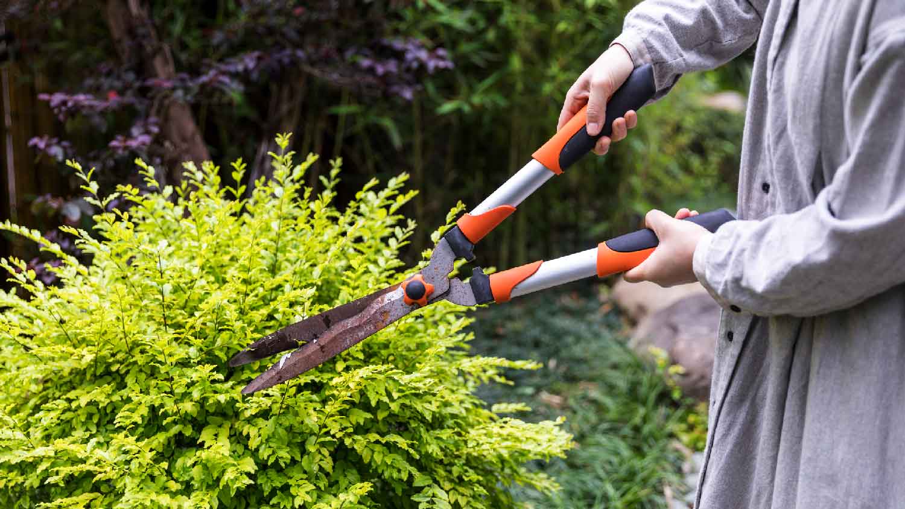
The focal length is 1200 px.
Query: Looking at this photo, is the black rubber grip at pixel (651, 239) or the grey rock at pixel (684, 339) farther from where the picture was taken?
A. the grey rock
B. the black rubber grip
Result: A
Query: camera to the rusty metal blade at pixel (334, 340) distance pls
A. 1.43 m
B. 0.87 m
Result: A
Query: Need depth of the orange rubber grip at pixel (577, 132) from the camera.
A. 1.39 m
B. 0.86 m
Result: A
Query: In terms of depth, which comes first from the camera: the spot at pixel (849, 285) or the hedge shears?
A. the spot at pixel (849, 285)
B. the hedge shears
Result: A
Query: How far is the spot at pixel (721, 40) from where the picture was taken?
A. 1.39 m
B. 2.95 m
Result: A
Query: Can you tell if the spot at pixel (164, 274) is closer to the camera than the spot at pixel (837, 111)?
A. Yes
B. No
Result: B
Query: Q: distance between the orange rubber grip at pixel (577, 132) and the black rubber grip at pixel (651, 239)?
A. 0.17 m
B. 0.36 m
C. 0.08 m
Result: A
